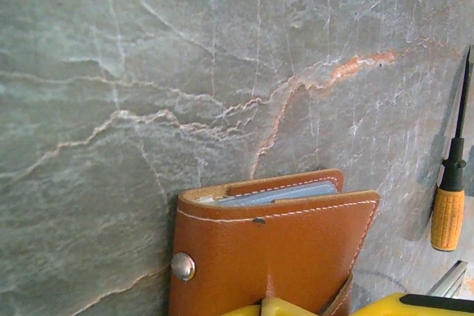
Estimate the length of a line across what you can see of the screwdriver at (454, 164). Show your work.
Physical span ≈ 15.9 cm
Edge pixels: (443, 249), (472, 45)
Apparent span = sqrt((472 - 443)^2 + (249 - 45)^2) = 206 px
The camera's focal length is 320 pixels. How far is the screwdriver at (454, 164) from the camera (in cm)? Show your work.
Depth = focal length * physical span / apparent span = 320 * 15.9 / 206 = 24.7 cm
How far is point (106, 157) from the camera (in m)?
0.06
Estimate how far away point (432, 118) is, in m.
0.21
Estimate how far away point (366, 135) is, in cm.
14.2
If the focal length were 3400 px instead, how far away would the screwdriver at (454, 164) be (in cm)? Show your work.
Depth = focal length * physical span / apparent span = 3400 * 15.9 / 206 = 262.4 cm
